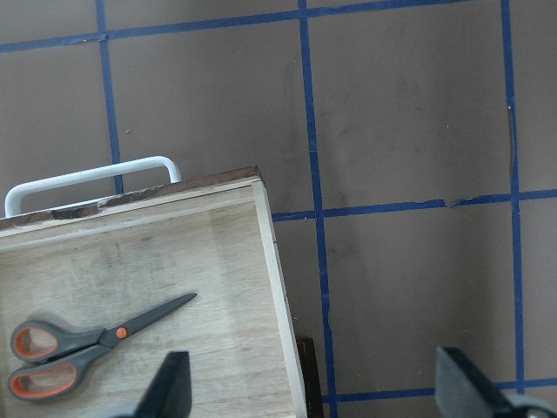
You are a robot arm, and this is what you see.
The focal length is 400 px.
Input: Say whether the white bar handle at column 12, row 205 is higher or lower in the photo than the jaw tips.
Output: Higher.
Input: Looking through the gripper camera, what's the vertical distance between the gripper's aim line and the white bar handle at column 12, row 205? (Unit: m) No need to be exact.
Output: Up by 0.04 metres.
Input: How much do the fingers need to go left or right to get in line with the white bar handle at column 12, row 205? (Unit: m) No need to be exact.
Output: Left by 0.26 metres.
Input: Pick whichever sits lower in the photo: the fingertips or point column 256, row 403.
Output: Point column 256, row 403.
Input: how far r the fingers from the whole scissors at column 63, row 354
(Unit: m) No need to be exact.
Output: About 0.32 metres.
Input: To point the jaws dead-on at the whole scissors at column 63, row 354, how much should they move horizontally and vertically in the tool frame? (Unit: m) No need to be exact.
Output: Left by 0.22 metres; down by 0.10 metres.
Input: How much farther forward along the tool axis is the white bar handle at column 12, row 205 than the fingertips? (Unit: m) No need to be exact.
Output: About 0.22 metres.
